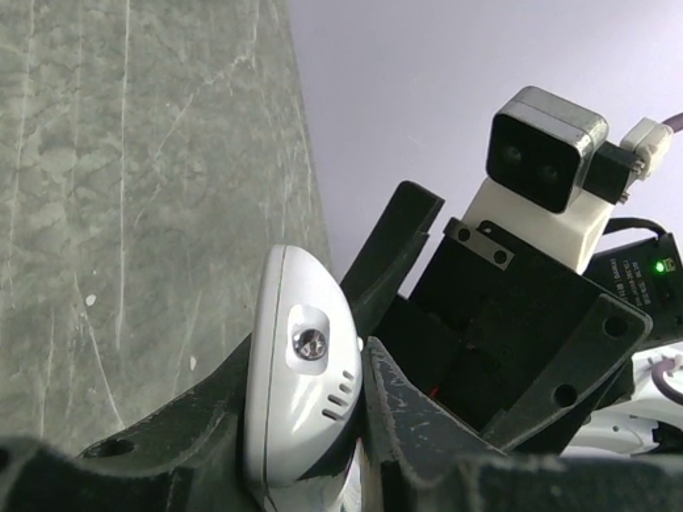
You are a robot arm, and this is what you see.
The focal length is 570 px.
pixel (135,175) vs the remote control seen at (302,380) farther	Pixel (135,175).
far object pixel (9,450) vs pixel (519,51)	Pixel (519,51).
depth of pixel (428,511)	0.04 metres.
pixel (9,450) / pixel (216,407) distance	0.06 metres.
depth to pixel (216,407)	0.09 metres.
